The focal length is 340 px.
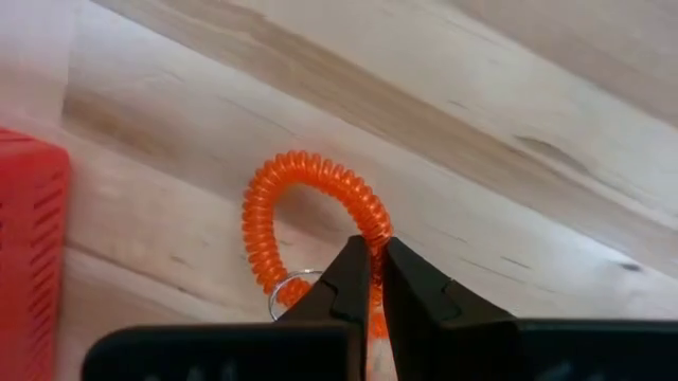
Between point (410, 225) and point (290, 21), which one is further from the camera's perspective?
point (410, 225)

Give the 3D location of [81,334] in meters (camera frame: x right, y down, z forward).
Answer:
(-0.113, 0.061, 0.147)

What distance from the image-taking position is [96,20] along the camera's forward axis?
0.105m

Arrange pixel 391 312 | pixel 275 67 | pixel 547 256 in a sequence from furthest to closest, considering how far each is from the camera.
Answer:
1. pixel 547 256
2. pixel 275 67
3. pixel 391 312

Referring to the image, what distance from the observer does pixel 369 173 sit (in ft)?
0.391

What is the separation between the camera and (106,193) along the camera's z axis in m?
0.124

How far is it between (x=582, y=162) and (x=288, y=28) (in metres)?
0.106

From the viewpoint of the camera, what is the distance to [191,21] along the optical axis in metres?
0.104

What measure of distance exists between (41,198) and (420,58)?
0.422ft

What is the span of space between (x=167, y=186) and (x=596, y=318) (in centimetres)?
17.4

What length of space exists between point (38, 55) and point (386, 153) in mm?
116

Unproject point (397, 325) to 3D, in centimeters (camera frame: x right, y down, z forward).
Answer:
(1.3, 3.2, 8.3)

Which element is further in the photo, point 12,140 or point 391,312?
point 12,140

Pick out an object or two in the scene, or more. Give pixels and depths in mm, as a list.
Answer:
- orange keychain (308, 227): 127 mm

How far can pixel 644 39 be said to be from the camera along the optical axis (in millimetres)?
103

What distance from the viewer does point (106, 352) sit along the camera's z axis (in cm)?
3.5

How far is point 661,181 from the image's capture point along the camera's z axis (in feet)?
0.387

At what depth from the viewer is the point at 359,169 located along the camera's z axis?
119 mm
